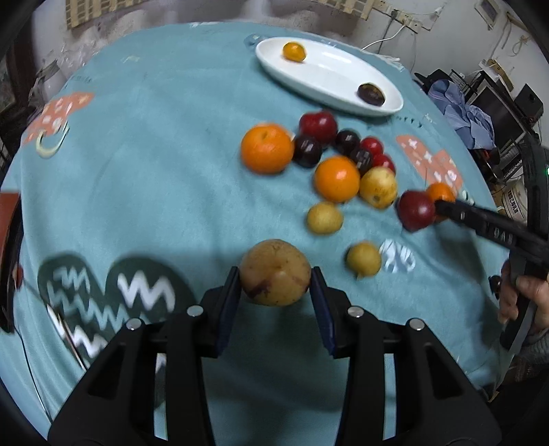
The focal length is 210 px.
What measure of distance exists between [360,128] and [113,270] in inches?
11.47

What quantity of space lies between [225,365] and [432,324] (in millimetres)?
189

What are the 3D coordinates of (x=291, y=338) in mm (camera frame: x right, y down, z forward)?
(11, 81, 125)

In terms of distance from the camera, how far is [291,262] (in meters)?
0.108

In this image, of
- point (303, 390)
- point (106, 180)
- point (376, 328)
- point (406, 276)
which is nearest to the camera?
point (376, 328)

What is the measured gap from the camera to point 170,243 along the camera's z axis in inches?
5.36

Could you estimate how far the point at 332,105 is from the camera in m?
0.233

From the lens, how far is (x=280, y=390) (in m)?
0.106

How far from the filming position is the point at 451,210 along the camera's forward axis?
156 mm

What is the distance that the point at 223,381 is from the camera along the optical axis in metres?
0.103

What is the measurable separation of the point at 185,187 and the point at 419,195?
0.208 meters

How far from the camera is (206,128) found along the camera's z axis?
0.188m

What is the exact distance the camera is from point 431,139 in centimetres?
27.9

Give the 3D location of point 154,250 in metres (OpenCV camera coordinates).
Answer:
(-0.085, 0.023, 0.131)

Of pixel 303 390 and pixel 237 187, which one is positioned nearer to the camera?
pixel 303 390

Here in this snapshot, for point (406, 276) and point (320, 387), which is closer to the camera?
point (320, 387)

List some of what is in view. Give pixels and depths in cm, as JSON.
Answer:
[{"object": "yellow-brown round fruit", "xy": [275, 273], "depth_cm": 10.3}, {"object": "red plum", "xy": [416, 211], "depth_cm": 16.2}]

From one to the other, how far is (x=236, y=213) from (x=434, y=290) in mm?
208
